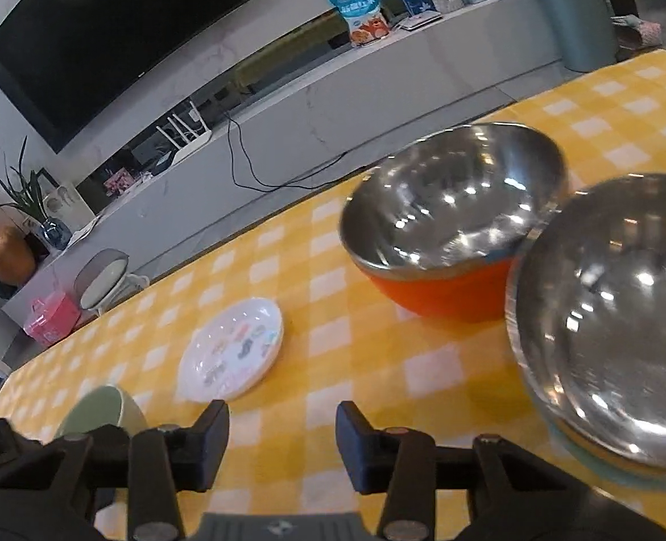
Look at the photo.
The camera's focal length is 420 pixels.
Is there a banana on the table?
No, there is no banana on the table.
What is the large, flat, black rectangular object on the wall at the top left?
It is a television screen.
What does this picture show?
A robot gripper's black fingers reach over a table with a checkered cloth that holds metal-lined bowls, a small plate and a green cup or bowl, with a TV and a long ledge in the background.
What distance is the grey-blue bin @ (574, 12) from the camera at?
100 centimeters
